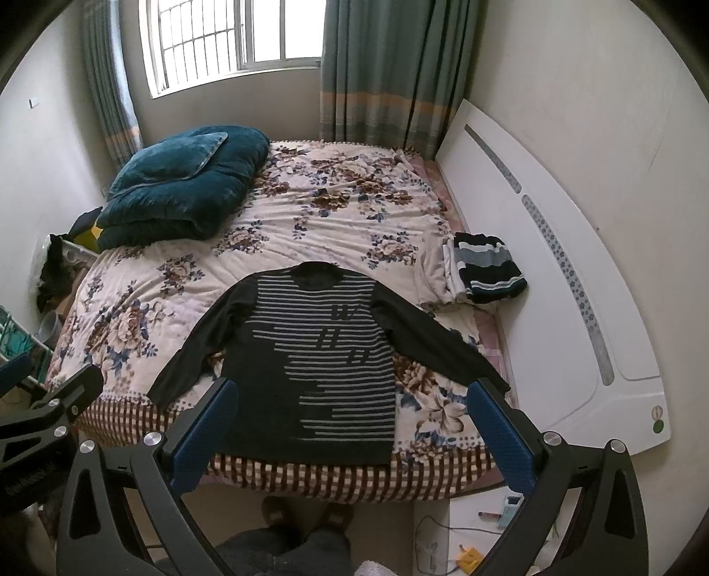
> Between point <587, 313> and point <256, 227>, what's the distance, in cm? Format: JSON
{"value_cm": 117.8}
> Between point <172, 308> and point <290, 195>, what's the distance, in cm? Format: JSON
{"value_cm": 70.3}
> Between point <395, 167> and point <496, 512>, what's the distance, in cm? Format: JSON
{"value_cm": 157.9}
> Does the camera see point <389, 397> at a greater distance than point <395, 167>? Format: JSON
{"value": false}
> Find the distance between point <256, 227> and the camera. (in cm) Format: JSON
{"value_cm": 103.5}
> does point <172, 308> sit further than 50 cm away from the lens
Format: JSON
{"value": true}
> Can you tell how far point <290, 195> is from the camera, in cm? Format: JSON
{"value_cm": 114.8}
